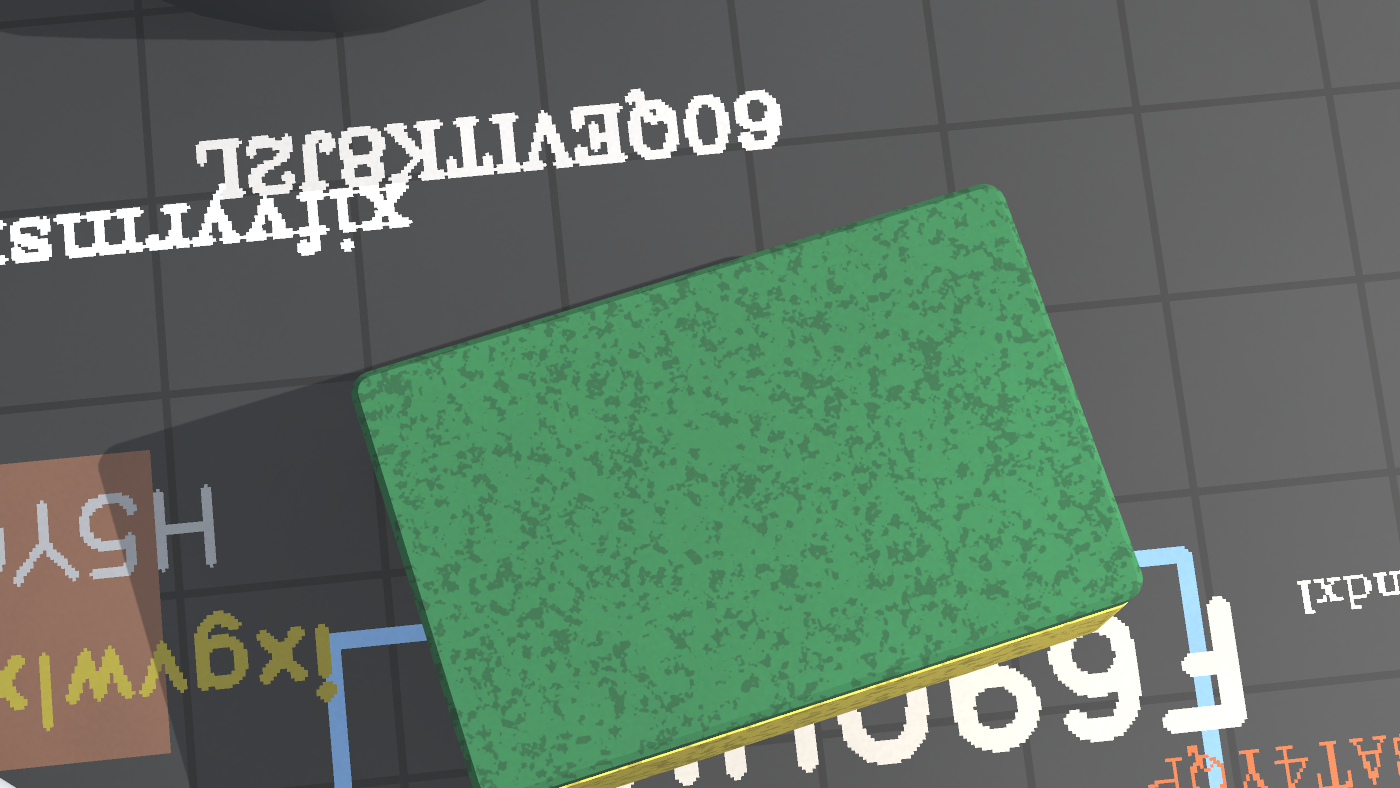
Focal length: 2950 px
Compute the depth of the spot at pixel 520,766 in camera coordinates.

405 mm

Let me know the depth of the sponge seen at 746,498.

415 mm

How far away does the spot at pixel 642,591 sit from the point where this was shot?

412 mm

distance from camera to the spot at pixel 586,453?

416 mm

